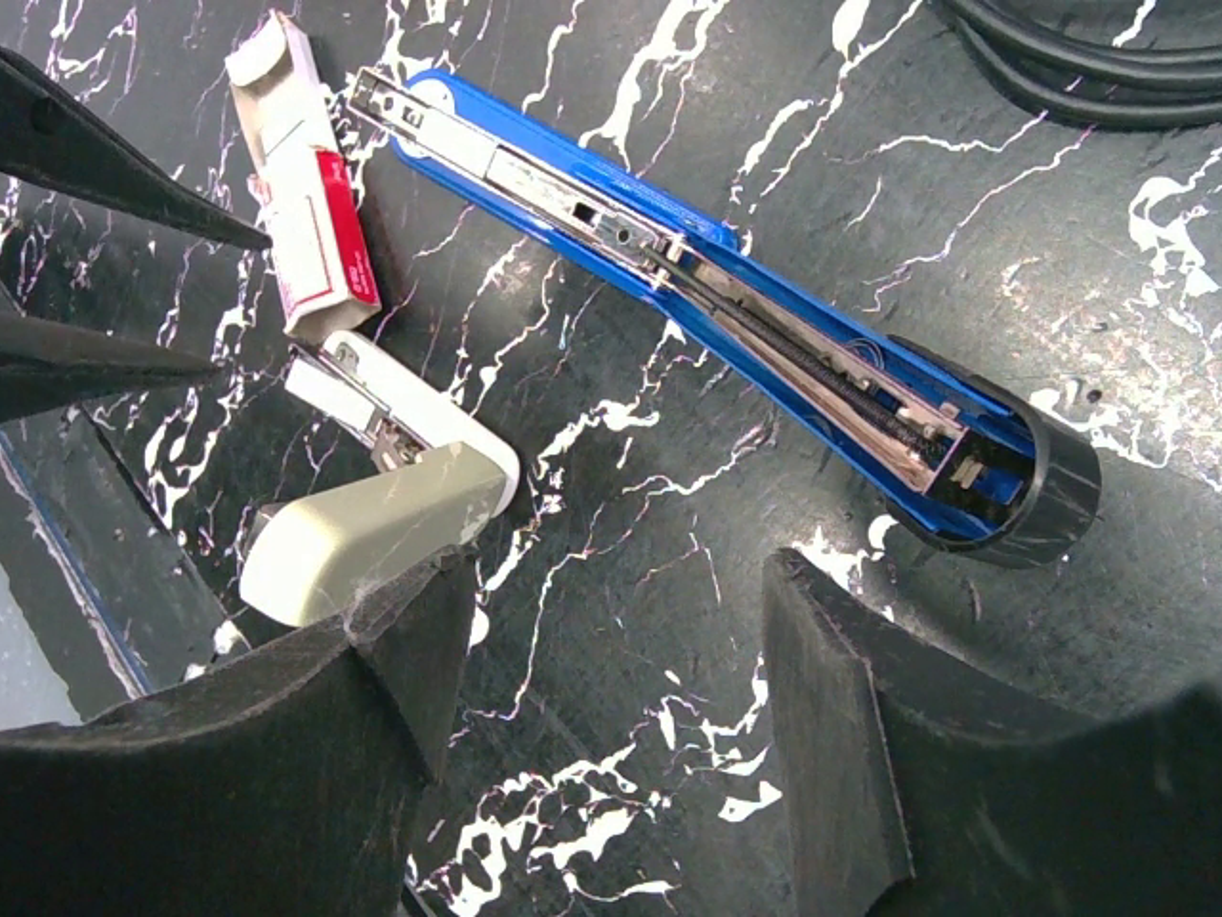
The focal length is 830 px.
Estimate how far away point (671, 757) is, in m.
0.268
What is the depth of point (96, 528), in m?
0.430
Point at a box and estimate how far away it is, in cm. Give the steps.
Location: (312, 220)
Edge pixels: (260, 186), (344, 167)
Apparent span = √((344 − 260)² + (186 − 167)²) = 86 px
True span ≈ 3.3 cm
Depth = focal length × true span / apparent span = 830 × 3.3 / 86 = 31.8 cm
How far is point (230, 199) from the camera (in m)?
0.369
